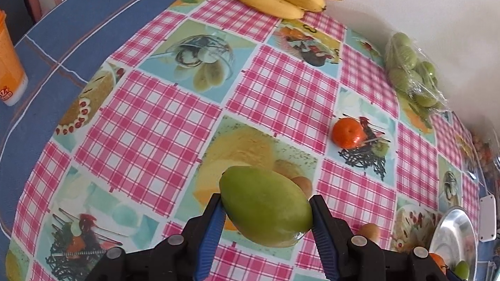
[request] From where the camera sits, is the tangerine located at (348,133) farther or closer than the green fruit located at (267,207)?
[reply] farther
[request] I need to know whether the green fruit located at (267,207) is narrow enough for fingers that open to 9 centimeters. Is it? Yes or no?
[reply] yes
[request] So in this shot, is the green fruit located at (267,207) right or left of the tangerine?
[reply] left
[request] If someone slid the tangerine over to the green fruit located at (267,207), would it travel up or down in the frame?
[reply] down
